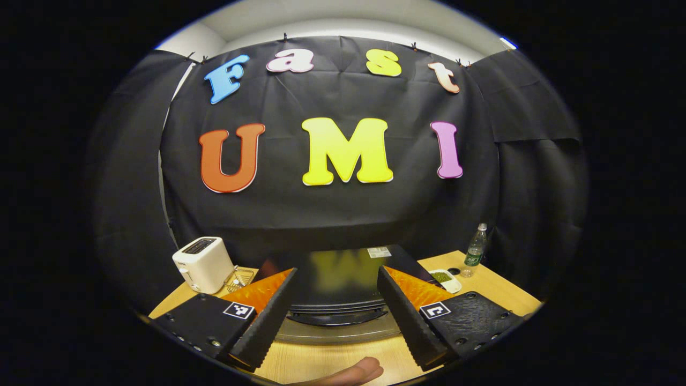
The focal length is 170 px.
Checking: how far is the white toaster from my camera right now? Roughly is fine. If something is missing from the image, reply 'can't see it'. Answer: 320 mm
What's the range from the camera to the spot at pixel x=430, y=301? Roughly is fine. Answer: 71 mm
